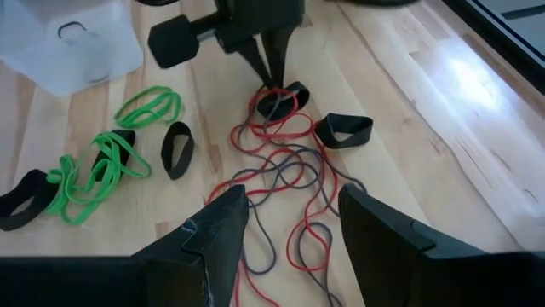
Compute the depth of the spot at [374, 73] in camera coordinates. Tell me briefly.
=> 0.311 m from the camera.
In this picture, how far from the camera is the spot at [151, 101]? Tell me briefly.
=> Close to 0.298 m.
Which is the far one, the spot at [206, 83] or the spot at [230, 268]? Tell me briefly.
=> The spot at [206, 83], by depth.
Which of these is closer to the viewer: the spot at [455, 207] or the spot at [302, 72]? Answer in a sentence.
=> The spot at [455, 207] is closer.
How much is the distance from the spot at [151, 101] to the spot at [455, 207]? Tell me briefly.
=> About 0.308 m.
